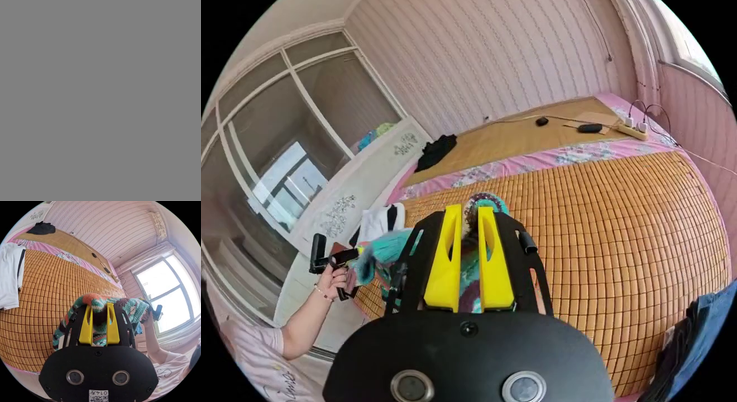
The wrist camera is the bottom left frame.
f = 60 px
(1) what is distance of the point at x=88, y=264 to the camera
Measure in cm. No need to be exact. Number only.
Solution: 71
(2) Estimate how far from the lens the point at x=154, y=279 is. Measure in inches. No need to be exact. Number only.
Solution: 53
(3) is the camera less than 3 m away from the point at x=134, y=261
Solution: yes
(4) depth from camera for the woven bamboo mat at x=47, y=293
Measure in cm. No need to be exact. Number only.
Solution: 28
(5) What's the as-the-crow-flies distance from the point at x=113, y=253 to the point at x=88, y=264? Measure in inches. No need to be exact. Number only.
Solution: 45
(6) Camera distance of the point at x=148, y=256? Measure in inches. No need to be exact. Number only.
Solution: 46
